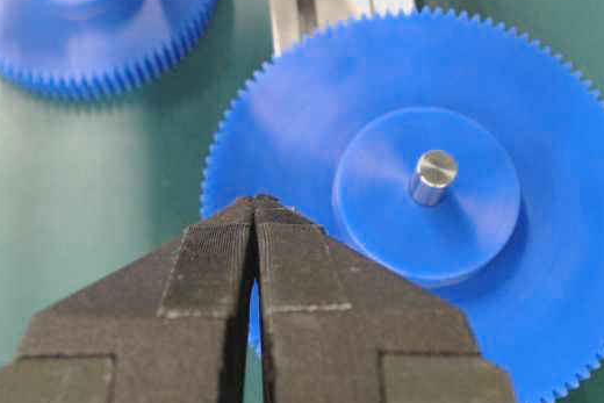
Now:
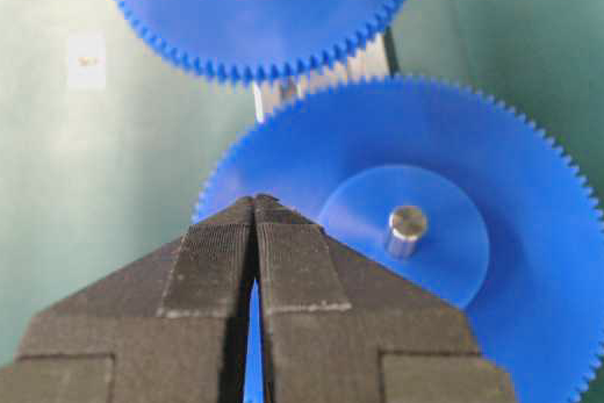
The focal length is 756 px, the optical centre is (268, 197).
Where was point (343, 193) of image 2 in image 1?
[366, 136]
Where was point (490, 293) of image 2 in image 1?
[519, 244]
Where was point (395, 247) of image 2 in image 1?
[421, 194]
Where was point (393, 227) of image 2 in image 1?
[420, 172]
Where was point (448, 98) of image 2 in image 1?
[481, 34]
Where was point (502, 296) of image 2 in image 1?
[531, 248]
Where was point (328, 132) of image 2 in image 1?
[351, 70]
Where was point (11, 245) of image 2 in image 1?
[15, 182]
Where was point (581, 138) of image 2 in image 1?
out of view
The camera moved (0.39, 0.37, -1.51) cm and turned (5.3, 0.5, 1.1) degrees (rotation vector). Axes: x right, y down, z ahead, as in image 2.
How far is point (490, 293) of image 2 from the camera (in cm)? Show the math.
In image 1: (519, 244)
Lens distortion: small
Corrected for the turn = (519, 244) rotated by (-5.3, -0.5, -1.1) degrees = (516, 310)
Parallax in x = 516 - 490 = 26 px
Pixels from centre = 516 - 268 = 248 px
Depth = (focal length × move right - pixels from centre × move ahead) / parallax = (756 × 0.39 - 248 × (-1.51)) / 26 = (294.84 - (-374.48)) / 26 = 669.32 / 26 = 25.7 cm
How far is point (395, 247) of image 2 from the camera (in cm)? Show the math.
In image 1: (421, 194)
Lens distortion: small
Corrected for the turn = (421, 194) rotated by (-5.3, -0.5, -1.1) degrees = (415, 261)
Parallax in x = 415 - 395 = 20 px
Pixels from centre = 415 - 268 = 147 px
Depth = (focal length × move right - pixels from centre × move ahead) / parallax = (756 × 0.39 - 147 × (-1.51)) / 20 = (294.84 - (-221.97)) / 20 = 516.81 / 20 = 25.8 cm
